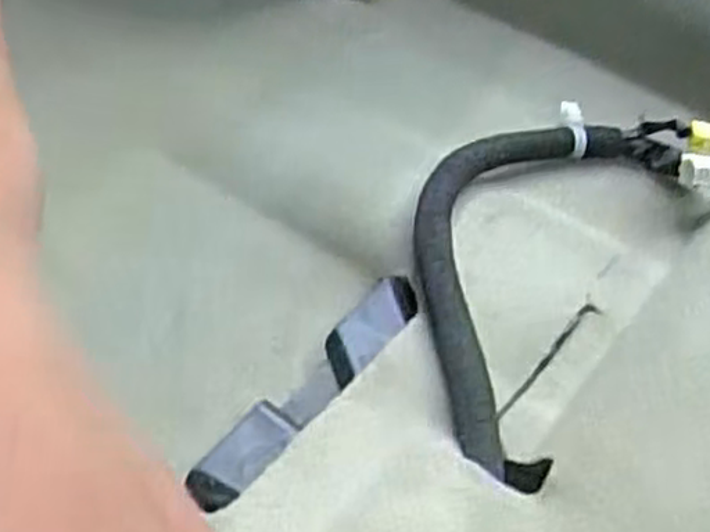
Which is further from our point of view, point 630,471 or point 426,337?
point 426,337

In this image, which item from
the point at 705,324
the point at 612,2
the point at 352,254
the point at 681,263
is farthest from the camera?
the point at 612,2

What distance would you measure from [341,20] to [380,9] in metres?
0.029

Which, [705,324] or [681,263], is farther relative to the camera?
[681,263]

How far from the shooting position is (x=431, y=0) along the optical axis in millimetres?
695

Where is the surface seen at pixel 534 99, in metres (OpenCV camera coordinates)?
(0.113, -0.105, 0.612)

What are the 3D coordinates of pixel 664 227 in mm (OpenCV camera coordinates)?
(179, -22, 560)

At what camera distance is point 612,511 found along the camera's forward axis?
0.409m

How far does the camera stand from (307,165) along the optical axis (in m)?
0.608

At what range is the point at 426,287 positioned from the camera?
490mm

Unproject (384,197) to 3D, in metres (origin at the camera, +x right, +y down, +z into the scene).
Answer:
(0.018, -0.041, 0.577)

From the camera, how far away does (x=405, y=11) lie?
27.16 inches

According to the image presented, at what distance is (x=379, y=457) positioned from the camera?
442mm

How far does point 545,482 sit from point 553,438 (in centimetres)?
3.0

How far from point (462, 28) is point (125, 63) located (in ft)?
0.821

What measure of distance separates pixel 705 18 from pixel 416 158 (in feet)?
0.676

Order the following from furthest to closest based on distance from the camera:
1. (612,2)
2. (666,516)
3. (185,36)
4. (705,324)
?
1. (185,36)
2. (612,2)
3. (705,324)
4. (666,516)

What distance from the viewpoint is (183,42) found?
0.730m

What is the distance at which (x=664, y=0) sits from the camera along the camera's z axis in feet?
2.008

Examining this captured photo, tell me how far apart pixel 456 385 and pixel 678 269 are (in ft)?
0.466

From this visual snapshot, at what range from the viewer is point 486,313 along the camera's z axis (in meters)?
0.502

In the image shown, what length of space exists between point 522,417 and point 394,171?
183 millimetres

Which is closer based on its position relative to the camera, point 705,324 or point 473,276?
point 705,324
